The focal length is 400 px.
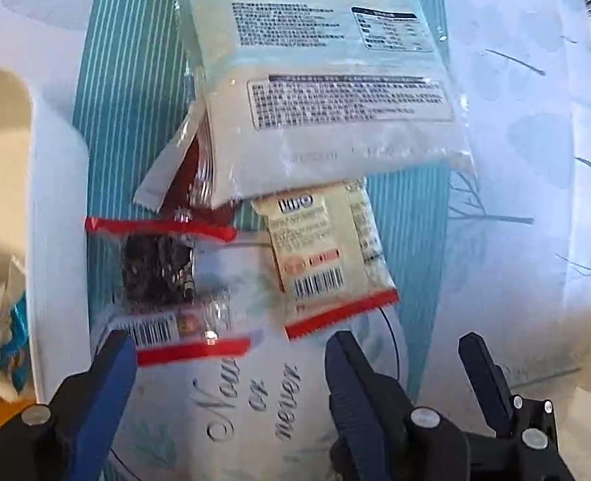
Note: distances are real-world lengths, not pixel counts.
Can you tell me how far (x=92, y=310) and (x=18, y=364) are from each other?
0.186 ft

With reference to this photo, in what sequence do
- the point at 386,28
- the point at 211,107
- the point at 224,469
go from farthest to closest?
the point at 224,469
the point at 386,28
the point at 211,107

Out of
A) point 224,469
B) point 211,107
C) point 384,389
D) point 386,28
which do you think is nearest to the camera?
point 384,389

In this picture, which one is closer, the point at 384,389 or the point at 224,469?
the point at 384,389

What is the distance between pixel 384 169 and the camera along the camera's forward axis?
19.0 cm

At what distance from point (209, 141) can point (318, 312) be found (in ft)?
0.358

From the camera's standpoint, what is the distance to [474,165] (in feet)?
0.804

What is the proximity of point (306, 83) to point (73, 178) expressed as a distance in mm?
118

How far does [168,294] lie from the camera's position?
19.4cm

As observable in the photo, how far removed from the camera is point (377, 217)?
0.762 ft

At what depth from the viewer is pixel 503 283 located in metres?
0.260

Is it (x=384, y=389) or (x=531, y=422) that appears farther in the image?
(x=531, y=422)

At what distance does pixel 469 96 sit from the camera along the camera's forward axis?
24.1 cm

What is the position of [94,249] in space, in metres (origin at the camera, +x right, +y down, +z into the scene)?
(-0.109, 0.005, 0.196)

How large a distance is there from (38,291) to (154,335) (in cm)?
9.7

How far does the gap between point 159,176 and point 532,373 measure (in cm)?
32.3

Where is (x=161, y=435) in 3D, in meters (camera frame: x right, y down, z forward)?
(-0.080, 0.123, 0.216)

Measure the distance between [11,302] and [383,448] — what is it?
0.618 feet

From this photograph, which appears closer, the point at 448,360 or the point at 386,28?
the point at 386,28

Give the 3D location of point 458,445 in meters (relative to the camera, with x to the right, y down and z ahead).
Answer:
(0.035, 0.041, 0.069)

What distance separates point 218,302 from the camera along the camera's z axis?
0.703 ft

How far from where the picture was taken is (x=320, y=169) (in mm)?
178

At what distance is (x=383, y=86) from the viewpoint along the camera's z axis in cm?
18.6
